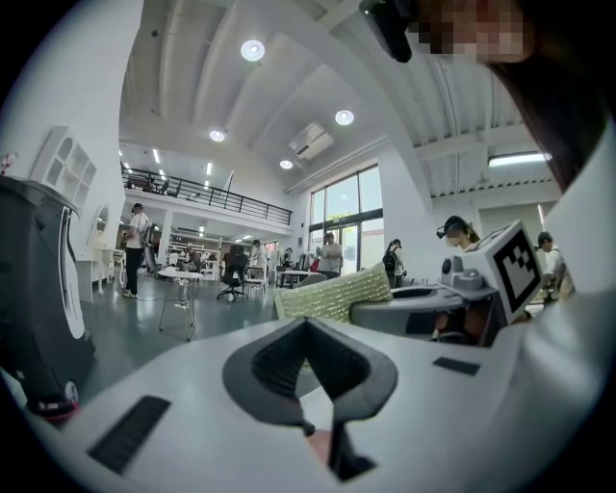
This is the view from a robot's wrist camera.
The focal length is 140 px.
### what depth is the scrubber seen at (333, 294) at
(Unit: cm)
Around 15.1 cm.

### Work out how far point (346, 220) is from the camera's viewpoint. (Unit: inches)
Around 201.5 in.

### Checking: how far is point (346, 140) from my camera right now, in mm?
Around 4460 mm.

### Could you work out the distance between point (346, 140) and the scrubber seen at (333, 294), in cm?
Around 594.1 cm.

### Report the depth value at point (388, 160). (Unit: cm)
Around 372.4 cm.

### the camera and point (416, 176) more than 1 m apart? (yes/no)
Yes.

